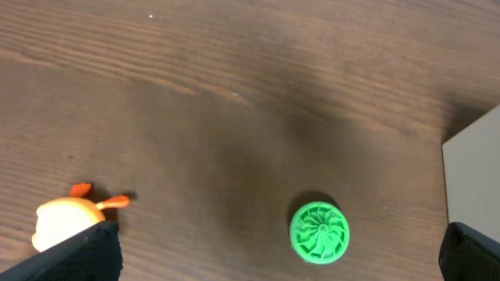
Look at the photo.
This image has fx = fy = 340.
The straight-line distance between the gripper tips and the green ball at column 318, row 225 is 20 centimetres.
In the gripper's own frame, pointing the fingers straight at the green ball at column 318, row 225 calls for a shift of 4 centimetres right and 14 centimetres down.
